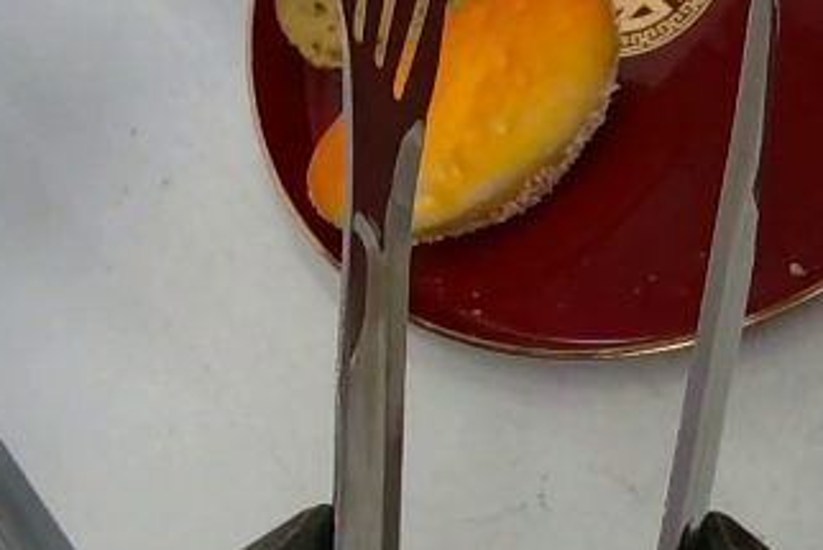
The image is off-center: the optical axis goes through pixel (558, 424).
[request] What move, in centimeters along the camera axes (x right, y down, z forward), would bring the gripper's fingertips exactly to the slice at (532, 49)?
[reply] (-0.1, -13.2, 16.0)
